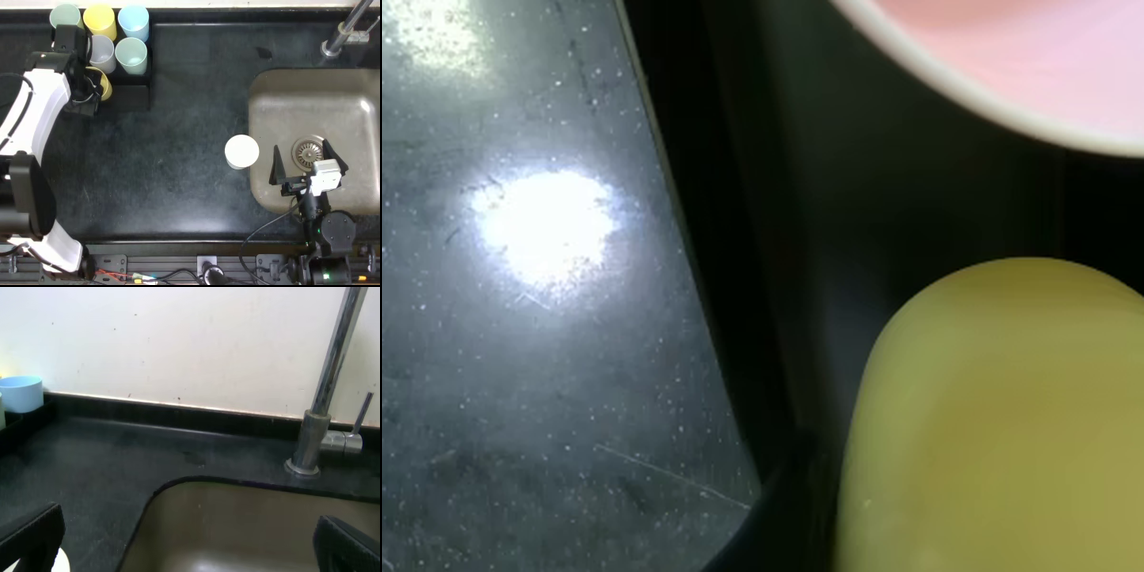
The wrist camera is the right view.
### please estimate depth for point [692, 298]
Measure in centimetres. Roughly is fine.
roughly 15 cm

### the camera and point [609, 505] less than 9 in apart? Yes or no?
yes

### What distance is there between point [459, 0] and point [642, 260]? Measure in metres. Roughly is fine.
roughly 0.06 m

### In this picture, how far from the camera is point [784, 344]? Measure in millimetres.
roughly 134 mm

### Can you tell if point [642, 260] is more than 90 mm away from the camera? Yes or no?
yes

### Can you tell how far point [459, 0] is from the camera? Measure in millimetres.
roughly 118 mm

